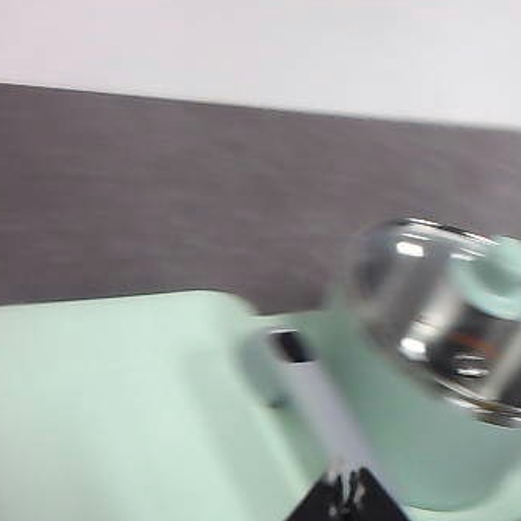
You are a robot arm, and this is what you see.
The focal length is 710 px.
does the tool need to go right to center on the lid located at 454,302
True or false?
true
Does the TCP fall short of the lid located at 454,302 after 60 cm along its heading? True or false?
false
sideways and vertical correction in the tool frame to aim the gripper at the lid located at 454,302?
right by 5.7 cm, down by 5.2 cm
